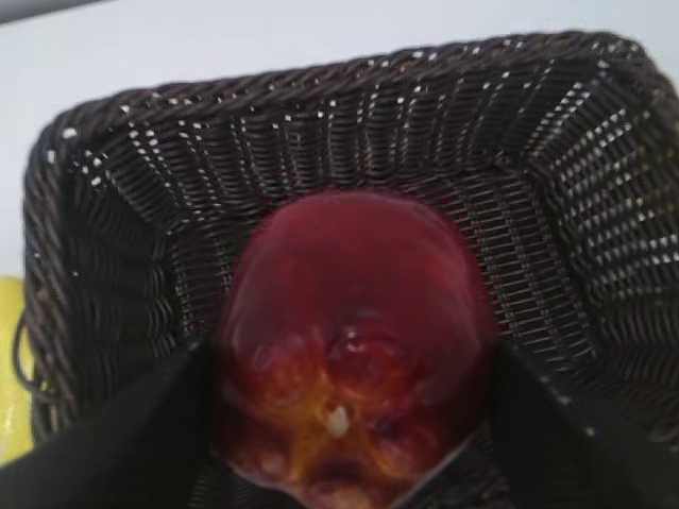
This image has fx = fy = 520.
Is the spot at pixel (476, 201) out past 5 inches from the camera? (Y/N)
Y
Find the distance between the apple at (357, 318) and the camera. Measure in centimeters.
around 10.3 centimeters
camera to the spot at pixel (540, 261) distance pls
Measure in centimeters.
around 31.5 centimeters
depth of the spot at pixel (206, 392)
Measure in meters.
around 0.111 meters
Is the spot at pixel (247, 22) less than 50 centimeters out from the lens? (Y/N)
Y
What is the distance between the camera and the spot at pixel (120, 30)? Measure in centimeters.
around 34.2 centimeters
